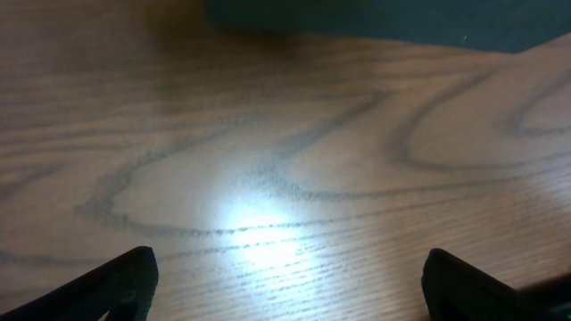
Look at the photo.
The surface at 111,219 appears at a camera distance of 189 mm.
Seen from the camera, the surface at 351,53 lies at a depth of 191 mm.
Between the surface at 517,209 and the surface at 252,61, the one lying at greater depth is the surface at 517,209.
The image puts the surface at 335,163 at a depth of 206 mm.
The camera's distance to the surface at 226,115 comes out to 187 mm.
